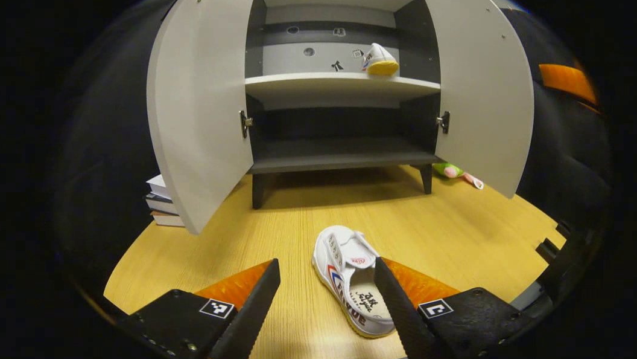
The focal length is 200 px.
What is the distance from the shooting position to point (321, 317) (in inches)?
7.82

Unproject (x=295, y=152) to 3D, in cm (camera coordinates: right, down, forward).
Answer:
(-5.8, -7.5, 47.1)

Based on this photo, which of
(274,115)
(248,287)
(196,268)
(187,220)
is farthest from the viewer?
(274,115)

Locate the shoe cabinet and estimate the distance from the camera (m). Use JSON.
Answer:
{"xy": [340, 87], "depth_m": 0.373}

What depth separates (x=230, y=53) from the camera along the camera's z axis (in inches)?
9.22

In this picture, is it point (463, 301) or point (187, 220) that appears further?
point (187, 220)

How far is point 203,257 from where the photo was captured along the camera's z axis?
0.989 feet

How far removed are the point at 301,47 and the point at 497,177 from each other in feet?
2.15

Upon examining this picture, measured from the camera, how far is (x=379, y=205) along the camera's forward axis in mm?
440

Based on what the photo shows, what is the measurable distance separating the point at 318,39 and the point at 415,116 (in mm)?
419

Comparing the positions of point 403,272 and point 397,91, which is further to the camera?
point 397,91

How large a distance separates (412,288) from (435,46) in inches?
21.10

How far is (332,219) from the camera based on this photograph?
410 mm

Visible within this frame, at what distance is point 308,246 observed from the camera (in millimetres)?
337

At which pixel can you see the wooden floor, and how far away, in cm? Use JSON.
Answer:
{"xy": [461, 232], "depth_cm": 31.3}

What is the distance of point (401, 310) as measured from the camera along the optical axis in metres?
0.07

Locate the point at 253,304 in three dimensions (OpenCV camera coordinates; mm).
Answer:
(-40, 82, 86)

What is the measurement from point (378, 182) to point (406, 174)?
11.7cm

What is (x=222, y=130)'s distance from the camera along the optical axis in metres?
0.26
